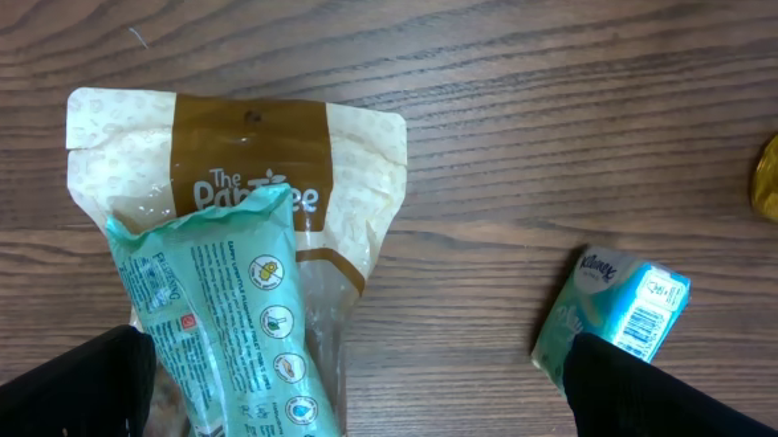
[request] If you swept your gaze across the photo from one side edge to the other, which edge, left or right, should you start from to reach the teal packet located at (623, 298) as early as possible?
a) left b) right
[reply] b) right
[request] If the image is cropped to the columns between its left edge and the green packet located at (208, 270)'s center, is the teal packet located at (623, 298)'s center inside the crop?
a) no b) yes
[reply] a) no
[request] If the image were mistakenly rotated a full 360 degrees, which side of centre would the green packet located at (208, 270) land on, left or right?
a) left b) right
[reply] a) left
